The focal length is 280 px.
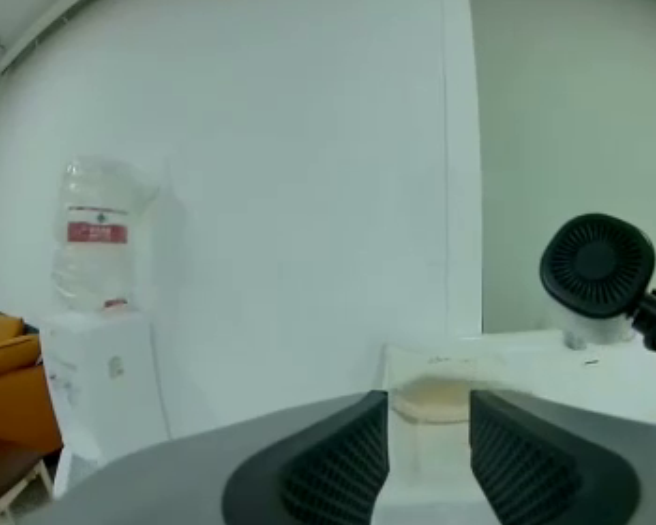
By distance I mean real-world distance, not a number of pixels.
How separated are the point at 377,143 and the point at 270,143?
32.4cm

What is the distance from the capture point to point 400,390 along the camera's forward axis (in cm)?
40.9

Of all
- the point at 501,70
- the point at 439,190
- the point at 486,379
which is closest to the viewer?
the point at 486,379

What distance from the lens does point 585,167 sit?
673 mm

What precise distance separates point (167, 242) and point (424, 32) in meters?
1.063

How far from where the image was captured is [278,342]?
2.718 feet

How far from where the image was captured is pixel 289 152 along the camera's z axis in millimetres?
826

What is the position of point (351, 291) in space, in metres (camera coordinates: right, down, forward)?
(0.060, 0.077, 0.760)

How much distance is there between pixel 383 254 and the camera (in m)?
0.733

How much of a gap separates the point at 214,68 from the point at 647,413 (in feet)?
5.486

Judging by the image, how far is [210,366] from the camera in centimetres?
90.5

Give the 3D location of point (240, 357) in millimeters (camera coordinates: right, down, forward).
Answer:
(-270, 279, 869)

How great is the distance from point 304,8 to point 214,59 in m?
0.369

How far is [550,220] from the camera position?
71.6cm

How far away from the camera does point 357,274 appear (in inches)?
29.73

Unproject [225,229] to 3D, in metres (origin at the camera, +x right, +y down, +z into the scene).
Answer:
(-0.309, -0.096, 0.885)

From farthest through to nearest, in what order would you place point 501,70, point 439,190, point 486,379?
point 501,70, point 439,190, point 486,379

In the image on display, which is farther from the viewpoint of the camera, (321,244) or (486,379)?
(321,244)

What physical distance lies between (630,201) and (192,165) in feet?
5.058

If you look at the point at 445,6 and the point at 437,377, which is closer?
the point at 437,377

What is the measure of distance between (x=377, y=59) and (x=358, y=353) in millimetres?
872

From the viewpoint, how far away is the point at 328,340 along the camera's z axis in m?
0.780

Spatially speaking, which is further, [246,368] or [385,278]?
[246,368]
